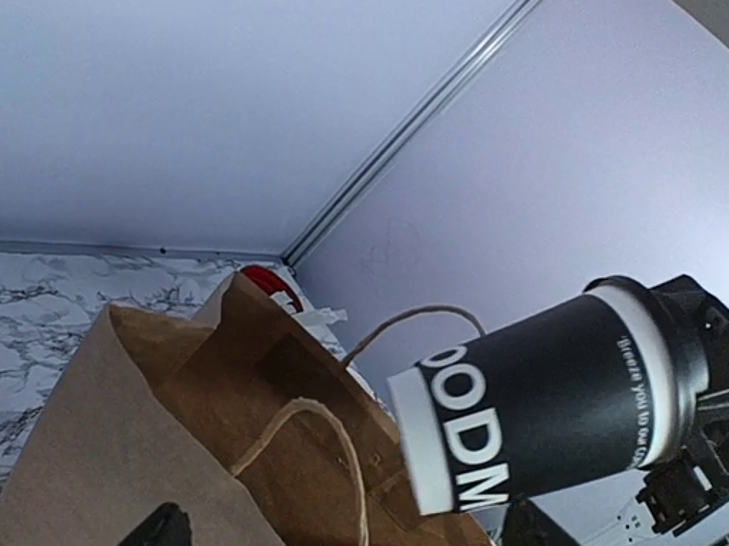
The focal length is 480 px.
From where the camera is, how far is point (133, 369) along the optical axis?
18.0 centimetres

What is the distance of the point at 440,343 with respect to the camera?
919 mm

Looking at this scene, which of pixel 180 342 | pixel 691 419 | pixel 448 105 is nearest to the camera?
pixel 691 419

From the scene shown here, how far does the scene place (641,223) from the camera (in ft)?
2.431

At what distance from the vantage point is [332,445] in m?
0.302

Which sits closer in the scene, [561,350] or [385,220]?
[561,350]

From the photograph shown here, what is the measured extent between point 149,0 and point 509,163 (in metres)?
0.665

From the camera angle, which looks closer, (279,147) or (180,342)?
(180,342)

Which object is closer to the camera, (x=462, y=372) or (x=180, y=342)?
(x=462, y=372)

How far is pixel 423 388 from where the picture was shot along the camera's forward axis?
172mm

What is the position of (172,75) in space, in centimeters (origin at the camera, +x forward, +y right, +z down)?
(52.9, -23.5, -24.5)

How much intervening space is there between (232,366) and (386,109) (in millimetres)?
698

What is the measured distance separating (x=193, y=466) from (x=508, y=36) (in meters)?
0.933

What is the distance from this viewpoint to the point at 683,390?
0.150m

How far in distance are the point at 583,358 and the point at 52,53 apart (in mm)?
537

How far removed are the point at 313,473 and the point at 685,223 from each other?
739 mm

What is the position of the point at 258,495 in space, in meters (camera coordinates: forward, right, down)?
(0.308, -0.073, 0.156)

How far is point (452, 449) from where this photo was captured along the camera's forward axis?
0.159m

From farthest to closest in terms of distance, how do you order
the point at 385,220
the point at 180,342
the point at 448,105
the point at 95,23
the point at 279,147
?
1. the point at 385,220
2. the point at 448,105
3. the point at 279,147
4. the point at 95,23
5. the point at 180,342

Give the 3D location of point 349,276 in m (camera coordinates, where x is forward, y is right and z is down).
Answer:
(1.019, -0.032, 0.008)

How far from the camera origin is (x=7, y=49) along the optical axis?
35.6cm

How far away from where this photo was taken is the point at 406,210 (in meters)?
0.959

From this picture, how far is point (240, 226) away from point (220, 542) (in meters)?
0.752
